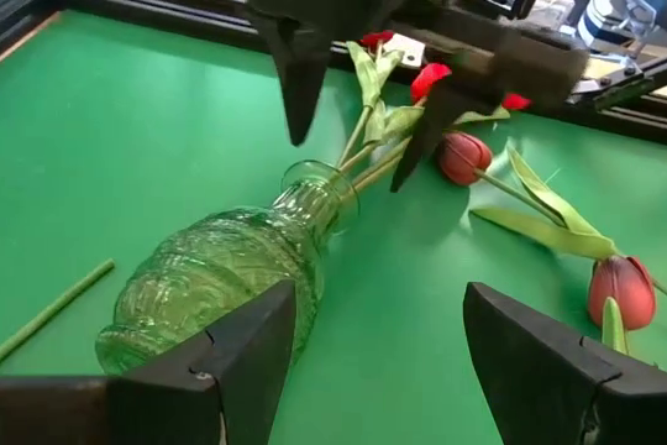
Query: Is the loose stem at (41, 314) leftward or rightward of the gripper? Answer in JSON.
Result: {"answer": "left"}
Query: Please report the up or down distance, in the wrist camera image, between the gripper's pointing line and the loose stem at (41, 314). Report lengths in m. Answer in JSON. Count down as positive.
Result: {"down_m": 0.045}
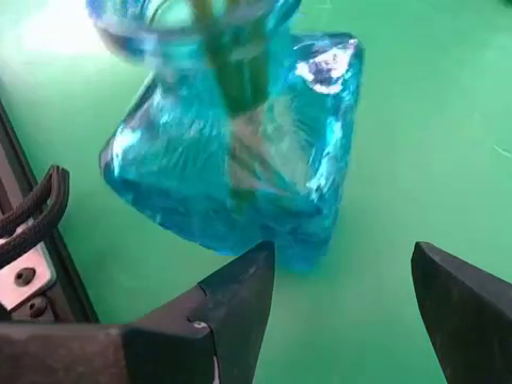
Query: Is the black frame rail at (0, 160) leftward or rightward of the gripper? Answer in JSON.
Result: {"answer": "left"}
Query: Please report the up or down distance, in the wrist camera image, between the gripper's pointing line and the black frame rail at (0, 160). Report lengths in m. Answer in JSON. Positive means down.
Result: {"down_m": -0.004}
